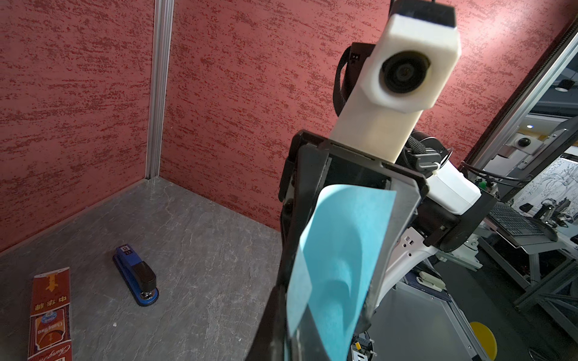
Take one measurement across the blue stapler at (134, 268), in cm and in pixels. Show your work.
Physical size ~ 15.2 cm
Endpoints: (121, 245), (154, 302)
Size in the image = sqrt((154 - 121)**2 + (302 - 245)**2) = 66 px
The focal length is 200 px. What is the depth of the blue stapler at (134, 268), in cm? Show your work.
Distance = focal length * physical size / size in the image = 200 * 15.2 / 66 = 46.1 cm
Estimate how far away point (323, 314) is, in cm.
9.2
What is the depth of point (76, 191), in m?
0.557
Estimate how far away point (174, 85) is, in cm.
69.2
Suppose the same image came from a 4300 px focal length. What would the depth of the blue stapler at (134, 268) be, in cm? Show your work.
Distance = focal length * physical size / size in the image = 4300 * 15.2 / 66 = 990.3 cm
